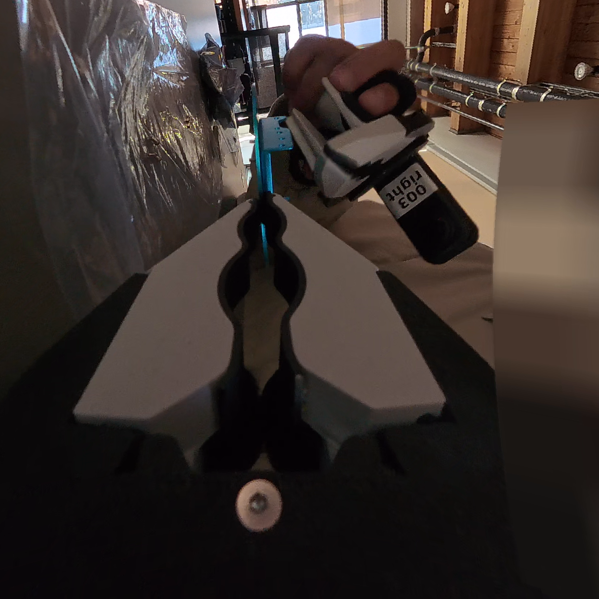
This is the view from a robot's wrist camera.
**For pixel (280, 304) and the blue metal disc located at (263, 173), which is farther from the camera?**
Pixel (280, 304).

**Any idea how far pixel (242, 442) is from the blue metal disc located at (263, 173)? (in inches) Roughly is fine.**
6 inches.

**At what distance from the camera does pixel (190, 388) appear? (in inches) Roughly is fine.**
3 inches.

